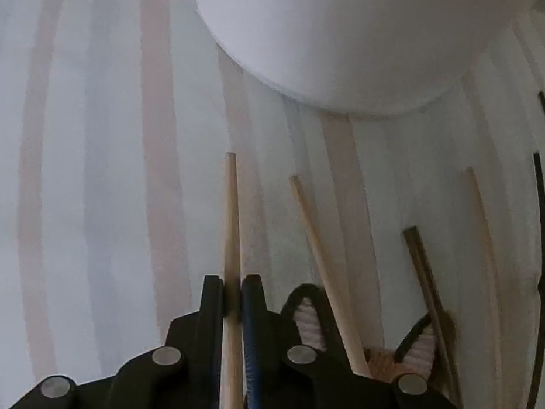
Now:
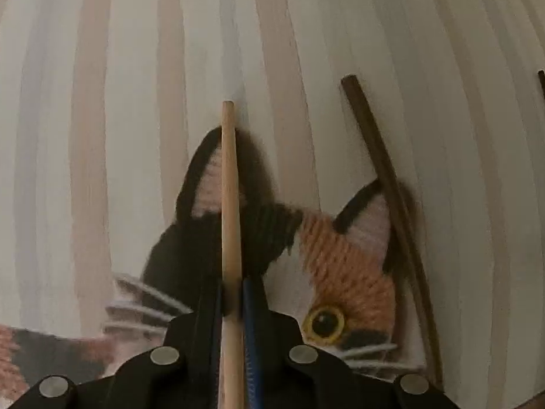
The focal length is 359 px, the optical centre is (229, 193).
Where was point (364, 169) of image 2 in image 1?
[418, 308]
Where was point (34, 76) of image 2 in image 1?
[97, 217]
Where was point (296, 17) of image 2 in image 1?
[364, 160]
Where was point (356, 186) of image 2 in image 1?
[412, 323]
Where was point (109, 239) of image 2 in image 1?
hidden
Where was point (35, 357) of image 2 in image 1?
out of view
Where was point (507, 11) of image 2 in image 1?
[533, 120]
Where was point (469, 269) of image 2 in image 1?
[491, 370]
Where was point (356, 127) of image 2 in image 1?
[414, 270]
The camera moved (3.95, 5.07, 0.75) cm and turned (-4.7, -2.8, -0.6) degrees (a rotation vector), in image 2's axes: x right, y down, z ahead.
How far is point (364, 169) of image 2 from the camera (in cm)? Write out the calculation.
In image 1: (418, 308)
Lens distortion: too large to triangulate
Depth by eye ≈ 13.4 cm
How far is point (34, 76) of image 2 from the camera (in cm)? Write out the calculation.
In image 1: (97, 217)
Lens distortion: too large to triangulate
Depth by eye ≈ 14.0 cm
